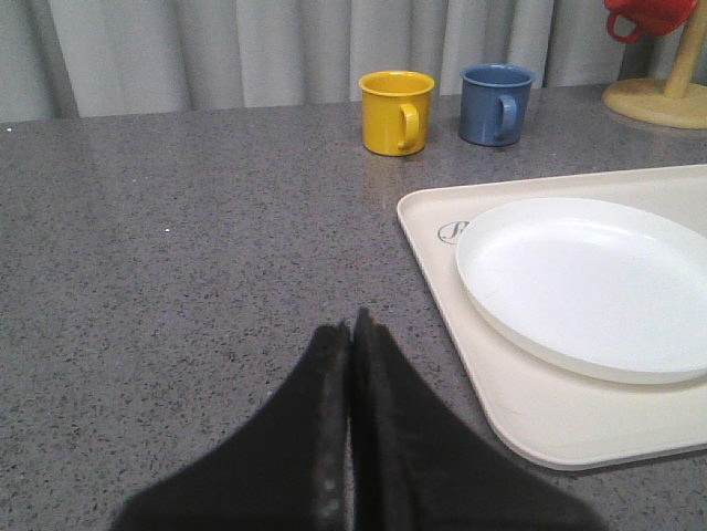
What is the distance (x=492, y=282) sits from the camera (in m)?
0.385

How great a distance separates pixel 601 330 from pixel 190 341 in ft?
0.848

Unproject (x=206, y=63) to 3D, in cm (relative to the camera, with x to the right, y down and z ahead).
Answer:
(-18.6, -22.2, 68.4)

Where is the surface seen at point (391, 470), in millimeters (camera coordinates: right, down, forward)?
(5, 30, 70)

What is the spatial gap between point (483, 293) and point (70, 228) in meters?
0.339

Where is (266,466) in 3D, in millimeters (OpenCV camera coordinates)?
(-11, 27, 66)

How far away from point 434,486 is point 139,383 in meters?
0.288

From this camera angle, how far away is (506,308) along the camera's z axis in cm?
36.2

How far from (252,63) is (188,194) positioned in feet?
0.821

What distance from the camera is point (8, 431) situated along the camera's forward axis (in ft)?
0.939

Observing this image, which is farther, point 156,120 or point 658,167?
point 156,120

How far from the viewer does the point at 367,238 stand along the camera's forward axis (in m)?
0.441

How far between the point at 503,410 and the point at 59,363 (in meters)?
0.260

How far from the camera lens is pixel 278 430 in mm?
76

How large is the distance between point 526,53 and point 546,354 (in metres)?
0.522

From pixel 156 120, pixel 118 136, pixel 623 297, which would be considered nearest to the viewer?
pixel 623 297

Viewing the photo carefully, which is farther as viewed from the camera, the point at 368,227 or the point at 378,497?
the point at 368,227

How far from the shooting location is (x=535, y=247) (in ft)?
1.388

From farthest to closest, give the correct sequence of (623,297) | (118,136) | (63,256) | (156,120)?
(156,120) → (118,136) → (63,256) → (623,297)

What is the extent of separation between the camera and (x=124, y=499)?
25.4 cm

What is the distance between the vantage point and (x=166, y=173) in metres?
0.542

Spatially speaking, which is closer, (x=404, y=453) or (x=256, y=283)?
(x=404, y=453)

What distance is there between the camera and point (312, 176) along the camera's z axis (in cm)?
53.6
